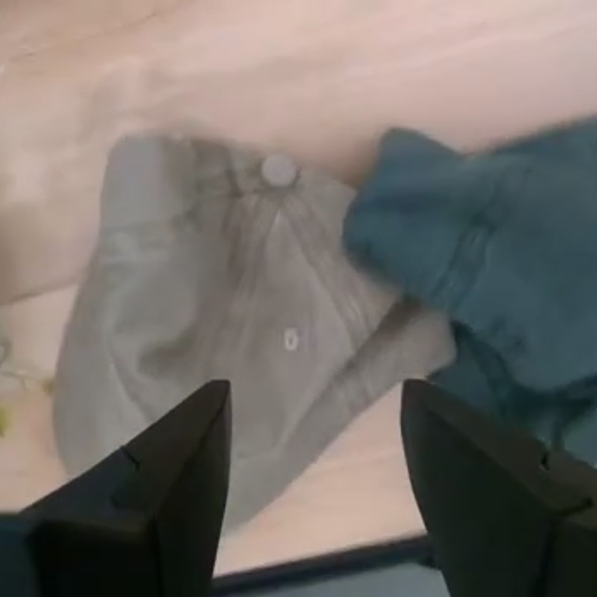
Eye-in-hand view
If one person said the tan hat seen at [232, 290] is left of the dark green hat seen at [572, 241] and another said the dark green hat seen at [572, 241] is left of the tan hat seen at [232, 290], which claim would be right, the first claim or the second claim? Answer in JSON.
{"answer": "the first claim"}

If you average the pixel positions of the dark green hat seen at [572, 241] and the tan hat seen at [232, 290], is the result to the right or left of the tan hat seen at [232, 290]? Answer in JSON.
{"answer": "right"}

